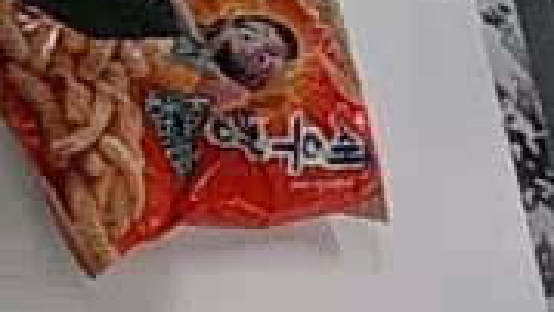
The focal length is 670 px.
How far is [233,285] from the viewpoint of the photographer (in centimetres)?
35.1

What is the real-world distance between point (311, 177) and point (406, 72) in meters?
0.195

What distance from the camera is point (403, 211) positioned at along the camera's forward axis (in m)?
0.442

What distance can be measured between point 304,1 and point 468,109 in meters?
0.215

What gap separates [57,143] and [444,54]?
1.158 feet

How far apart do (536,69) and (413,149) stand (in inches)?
74.84

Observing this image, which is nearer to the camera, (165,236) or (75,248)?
(75,248)

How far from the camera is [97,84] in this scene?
28.3cm

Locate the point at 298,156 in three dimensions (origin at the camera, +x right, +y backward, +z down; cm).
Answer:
(1.2, -33.5, 0.0)

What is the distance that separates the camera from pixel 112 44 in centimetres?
29.3

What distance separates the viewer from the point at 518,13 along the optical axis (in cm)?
224.7

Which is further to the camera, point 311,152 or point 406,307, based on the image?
point 406,307

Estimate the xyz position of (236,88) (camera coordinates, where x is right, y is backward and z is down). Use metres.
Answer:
(-0.017, -0.320, -0.031)

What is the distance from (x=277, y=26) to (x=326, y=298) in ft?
0.496

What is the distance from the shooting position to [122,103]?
0.941 feet

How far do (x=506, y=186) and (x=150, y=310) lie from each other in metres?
0.312

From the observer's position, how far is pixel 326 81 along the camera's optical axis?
1.145ft

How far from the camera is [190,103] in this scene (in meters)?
0.319

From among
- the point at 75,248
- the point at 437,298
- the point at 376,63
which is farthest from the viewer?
the point at 376,63

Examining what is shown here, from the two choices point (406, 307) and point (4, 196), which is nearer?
point (4, 196)

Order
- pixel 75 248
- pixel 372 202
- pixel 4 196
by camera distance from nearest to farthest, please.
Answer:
pixel 75 248
pixel 4 196
pixel 372 202

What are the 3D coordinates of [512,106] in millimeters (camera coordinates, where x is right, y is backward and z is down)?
(727, -2006, -158)

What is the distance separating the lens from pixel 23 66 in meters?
0.272
